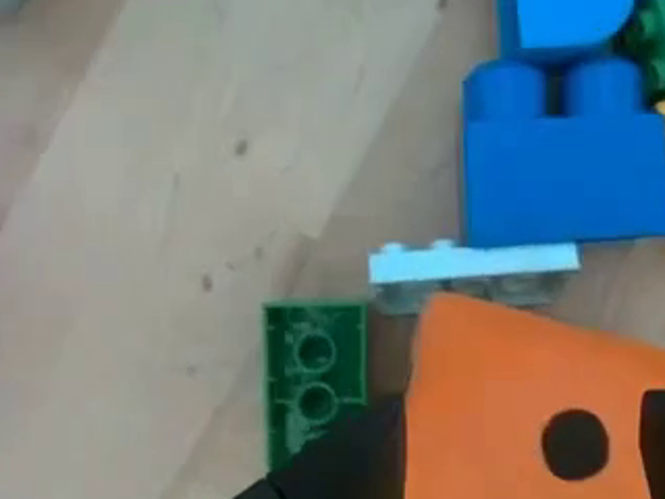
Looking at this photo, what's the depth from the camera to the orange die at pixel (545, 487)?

about 14.4 cm

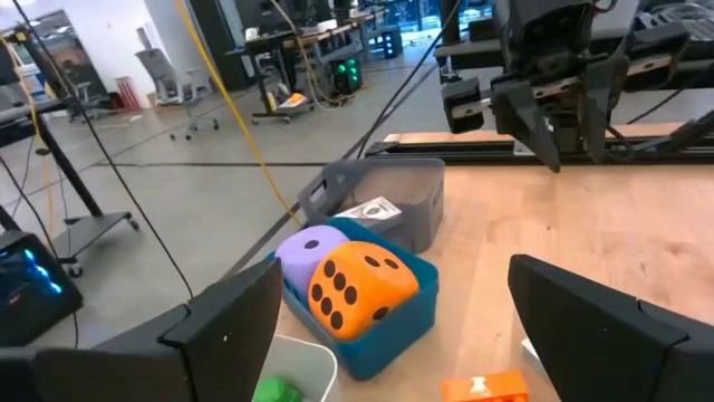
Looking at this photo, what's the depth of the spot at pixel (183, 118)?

about 548.7 cm

